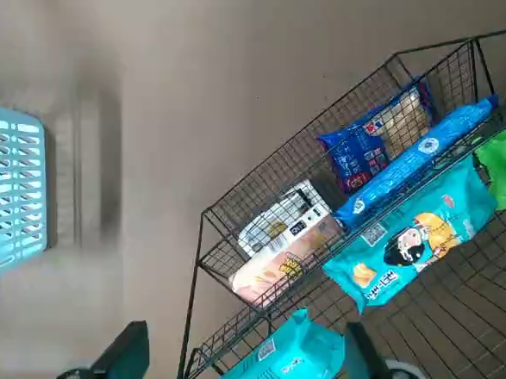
Q: For this frame, decide whether the end effector is aligned with the chips bags at pixel x=413, y=245 to within 2 inches. Yes or no?
A: No
Q: Determine the axial distance between the fingertips and the chips bags at pixel x=413, y=245.
A: 2.7 inches
